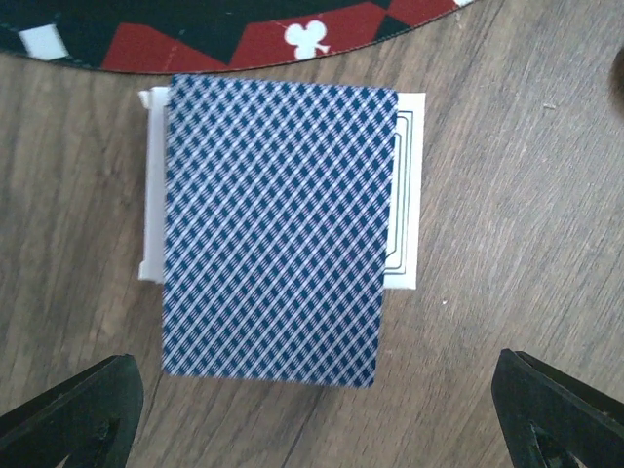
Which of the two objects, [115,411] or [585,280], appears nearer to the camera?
[115,411]

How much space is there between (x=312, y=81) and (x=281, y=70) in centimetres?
1.2

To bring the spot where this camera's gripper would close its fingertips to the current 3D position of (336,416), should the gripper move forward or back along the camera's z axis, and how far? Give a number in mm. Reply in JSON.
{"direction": "forward", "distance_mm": 58}

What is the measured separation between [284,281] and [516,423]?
2.61 inches

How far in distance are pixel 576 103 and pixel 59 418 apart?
0.180 m

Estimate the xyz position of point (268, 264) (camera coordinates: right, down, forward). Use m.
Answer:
(-0.013, 0.008, 0.108)

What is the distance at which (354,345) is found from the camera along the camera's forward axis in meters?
0.110

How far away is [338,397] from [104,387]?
0.318ft

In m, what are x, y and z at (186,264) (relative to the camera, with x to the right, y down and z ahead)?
(-0.036, 0.008, 0.107)

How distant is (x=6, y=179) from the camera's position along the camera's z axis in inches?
5.61

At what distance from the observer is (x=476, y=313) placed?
0.149 m

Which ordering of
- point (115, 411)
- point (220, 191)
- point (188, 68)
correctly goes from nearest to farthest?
point (115, 411), point (220, 191), point (188, 68)

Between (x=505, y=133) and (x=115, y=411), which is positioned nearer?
(x=115, y=411)

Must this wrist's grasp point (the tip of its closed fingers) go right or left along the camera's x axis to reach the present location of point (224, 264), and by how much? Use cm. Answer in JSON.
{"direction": "left", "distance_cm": 2.6}

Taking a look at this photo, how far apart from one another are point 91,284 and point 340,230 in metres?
0.104

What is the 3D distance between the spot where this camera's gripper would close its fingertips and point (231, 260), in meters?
0.039

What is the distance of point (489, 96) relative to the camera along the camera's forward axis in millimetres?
141

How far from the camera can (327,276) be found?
10.8 centimetres

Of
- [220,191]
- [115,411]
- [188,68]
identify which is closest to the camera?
[115,411]

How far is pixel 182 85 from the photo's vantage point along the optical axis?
0.102m

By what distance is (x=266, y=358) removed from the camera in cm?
11.1

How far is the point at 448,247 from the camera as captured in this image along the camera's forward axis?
0.147m

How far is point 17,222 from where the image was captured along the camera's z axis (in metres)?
0.144

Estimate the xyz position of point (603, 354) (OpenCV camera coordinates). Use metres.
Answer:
(0.115, 0.047, 0.151)

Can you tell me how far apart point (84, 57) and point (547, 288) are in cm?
19.4

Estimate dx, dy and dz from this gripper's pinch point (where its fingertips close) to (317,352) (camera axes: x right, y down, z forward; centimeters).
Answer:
(0.0, -0.1, 1.6)

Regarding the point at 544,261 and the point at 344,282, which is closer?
the point at 344,282
